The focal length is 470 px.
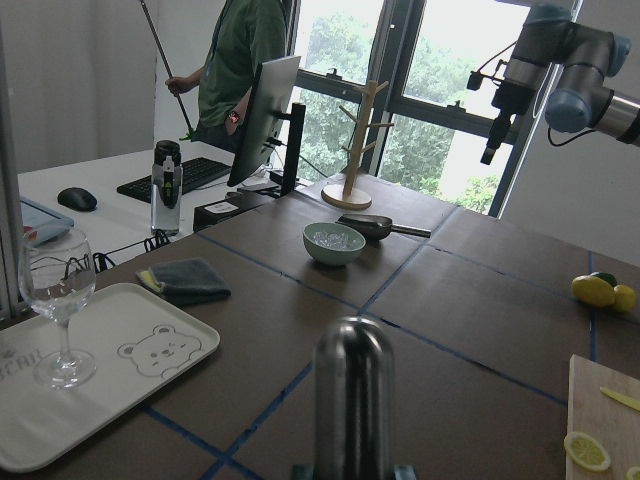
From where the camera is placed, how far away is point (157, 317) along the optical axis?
70.4cm

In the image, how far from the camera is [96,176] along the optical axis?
173.4cm

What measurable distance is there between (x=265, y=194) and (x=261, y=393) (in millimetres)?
878

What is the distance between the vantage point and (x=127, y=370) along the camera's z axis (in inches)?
23.58

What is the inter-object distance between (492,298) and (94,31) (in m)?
2.44

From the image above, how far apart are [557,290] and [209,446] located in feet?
2.83

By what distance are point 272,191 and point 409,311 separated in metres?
0.71

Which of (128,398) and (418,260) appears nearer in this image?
(128,398)

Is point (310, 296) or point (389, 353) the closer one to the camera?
point (389, 353)

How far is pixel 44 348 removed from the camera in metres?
0.60

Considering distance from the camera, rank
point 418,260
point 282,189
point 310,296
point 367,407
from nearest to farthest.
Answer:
point 367,407, point 310,296, point 418,260, point 282,189

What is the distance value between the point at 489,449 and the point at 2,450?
55.5cm

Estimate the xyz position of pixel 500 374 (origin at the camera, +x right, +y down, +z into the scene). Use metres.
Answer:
(0.288, 0.211, 0.744)

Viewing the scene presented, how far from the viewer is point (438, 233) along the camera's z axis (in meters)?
1.27

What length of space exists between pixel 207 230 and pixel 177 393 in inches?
19.50

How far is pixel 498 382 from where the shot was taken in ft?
2.38

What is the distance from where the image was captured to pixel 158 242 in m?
1.15

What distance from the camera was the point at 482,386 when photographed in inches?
27.90

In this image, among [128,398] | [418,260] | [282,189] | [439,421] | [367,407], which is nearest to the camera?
[367,407]

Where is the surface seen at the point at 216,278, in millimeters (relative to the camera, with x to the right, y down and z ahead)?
(-183, 63, 820)

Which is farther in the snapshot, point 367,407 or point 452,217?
point 452,217

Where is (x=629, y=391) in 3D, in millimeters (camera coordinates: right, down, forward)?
(494, 238, 740)

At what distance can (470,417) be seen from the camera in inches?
25.34
